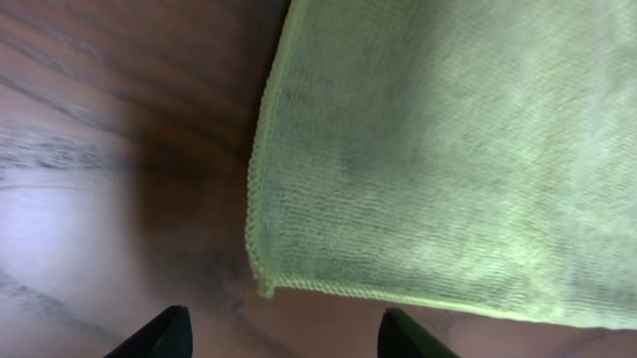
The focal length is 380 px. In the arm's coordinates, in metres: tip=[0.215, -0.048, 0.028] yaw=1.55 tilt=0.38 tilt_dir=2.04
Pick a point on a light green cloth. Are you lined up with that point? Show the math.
Light green cloth: pixel (450, 179)
Where the gripper would land: (240, 256)
Offset right in the picture ≈ 0.086 m
Offset up in the picture ≈ 0.023 m
Picture right, in the arm's axes = (cos(yaw), sin(yaw)) = (cos(1.55), sin(1.55)) = (0.021, 1.000)
Picture up, in the arm's axes = (-sin(yaw), cos(yaw)) = (-1.000, 0.021)
Move = offset right × picture right + offset up × picture up = 0.086 × (0.021, 1.000) + 0.023 × (-1.000, 0.021) = (-0.021, 0.086) m
New position = tip + move = (0.215, -0.048) + (-0.021, 0.086) = (0.194, 0.038) m
Length of the move = √((-0.021)² + 0.086²) = 0.089 m
Lined up (within 0.02 m)? 0.089 ≥ 0.02, so no
